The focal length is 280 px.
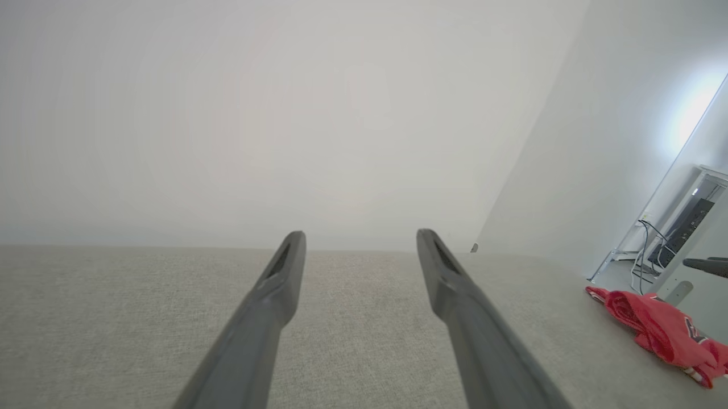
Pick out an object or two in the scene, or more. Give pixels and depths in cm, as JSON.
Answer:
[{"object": "garment", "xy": [662, 330], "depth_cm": 35.0}, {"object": "pale wall", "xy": [284, 113], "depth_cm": 43.8}]

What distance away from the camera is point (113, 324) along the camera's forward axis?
208 mm

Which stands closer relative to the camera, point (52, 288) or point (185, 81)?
point (52, 288)

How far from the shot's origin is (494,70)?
536mm

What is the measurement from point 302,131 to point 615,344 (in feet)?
1.76

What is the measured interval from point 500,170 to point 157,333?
0.70 m

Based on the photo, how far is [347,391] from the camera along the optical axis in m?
0.20

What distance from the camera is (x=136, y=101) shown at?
360 mm

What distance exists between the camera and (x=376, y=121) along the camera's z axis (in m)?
0.50

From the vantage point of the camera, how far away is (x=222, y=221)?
470 millimetres

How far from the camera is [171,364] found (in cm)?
19.1

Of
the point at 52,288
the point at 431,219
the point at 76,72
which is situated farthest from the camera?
the point at 431,219

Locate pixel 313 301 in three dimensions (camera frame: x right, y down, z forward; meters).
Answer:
(-0.050, 0.109, 0.283)

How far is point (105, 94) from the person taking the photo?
0.34m

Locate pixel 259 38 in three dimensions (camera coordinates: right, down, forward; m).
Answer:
(-0.142, -0.214, 0.380)

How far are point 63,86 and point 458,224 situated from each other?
74.4 cm

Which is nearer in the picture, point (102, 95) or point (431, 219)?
point (102, 95)

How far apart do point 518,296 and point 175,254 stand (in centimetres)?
44.4
